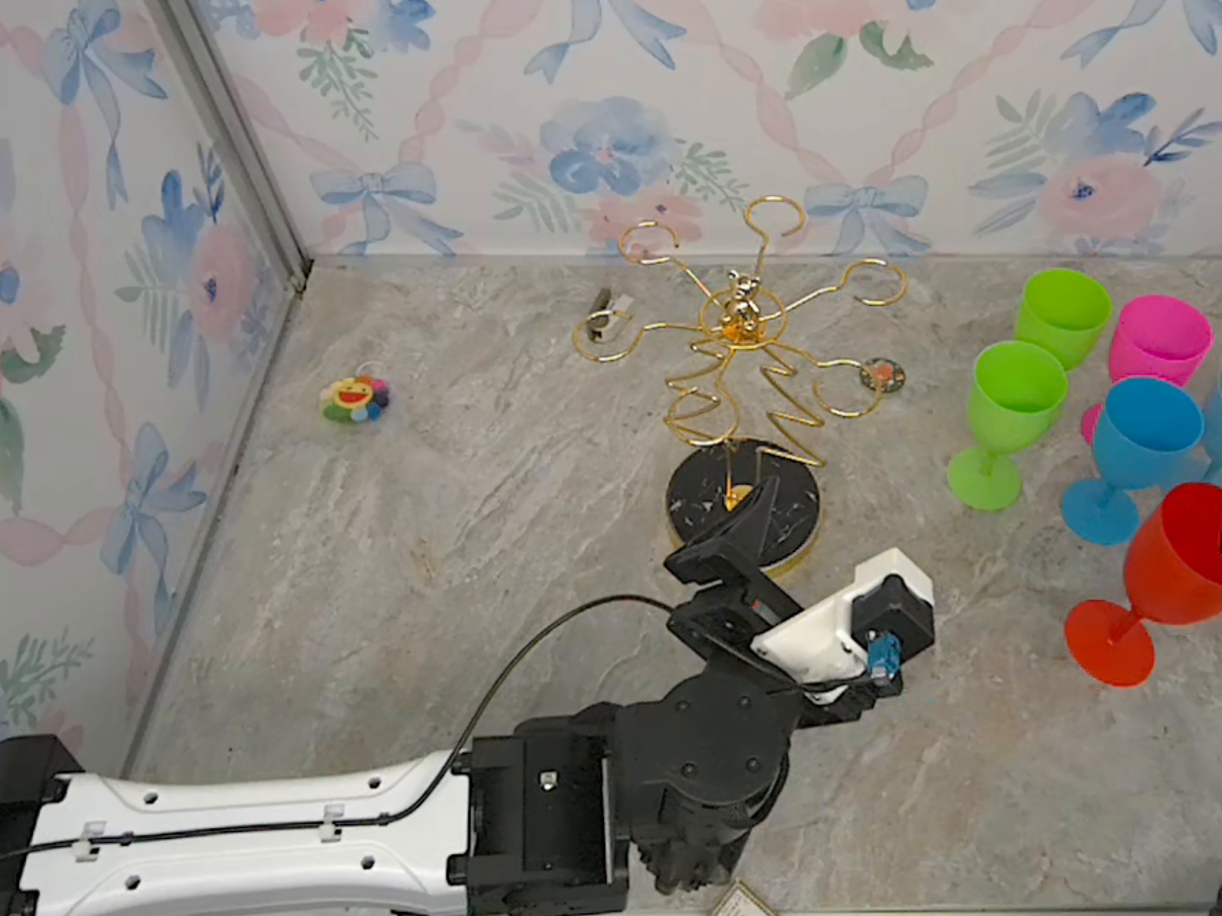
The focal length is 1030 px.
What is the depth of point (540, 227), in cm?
123.6
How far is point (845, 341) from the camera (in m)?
1.164
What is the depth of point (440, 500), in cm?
102.8
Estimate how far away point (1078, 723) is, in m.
0.894
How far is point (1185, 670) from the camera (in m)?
0.921
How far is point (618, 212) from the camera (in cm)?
121.8
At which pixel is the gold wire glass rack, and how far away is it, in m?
(762, 415), 0.869 m
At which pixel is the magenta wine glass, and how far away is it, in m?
(1154, 334), 1.002 m
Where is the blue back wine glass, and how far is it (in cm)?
(1149, 436), 88.6 cm
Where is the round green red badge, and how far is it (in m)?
(886, 378), 1.122 m
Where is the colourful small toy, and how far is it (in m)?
(360, 397), 1.086 m
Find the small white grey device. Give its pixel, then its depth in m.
(607, 305), 1.167 m
